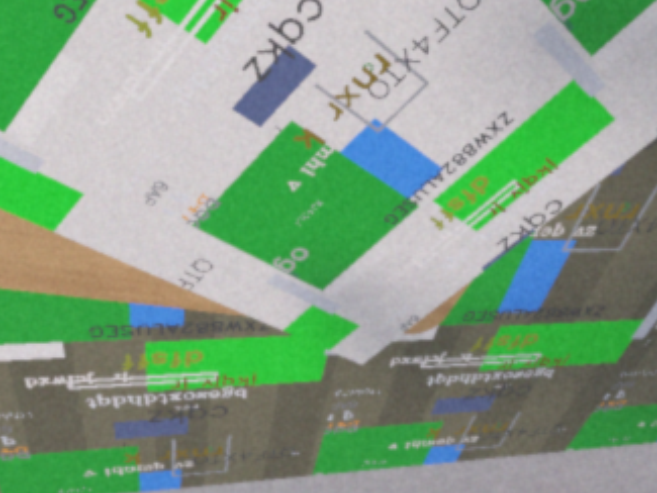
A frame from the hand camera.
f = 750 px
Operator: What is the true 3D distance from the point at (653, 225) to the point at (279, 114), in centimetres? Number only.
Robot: 17.5
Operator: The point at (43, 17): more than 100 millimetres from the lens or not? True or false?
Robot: true
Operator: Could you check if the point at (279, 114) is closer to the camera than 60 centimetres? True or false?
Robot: true
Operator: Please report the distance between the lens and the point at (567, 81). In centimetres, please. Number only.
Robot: 25.7
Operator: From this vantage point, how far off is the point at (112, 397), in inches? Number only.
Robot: 13.1
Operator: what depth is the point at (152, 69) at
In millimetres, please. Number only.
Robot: 226
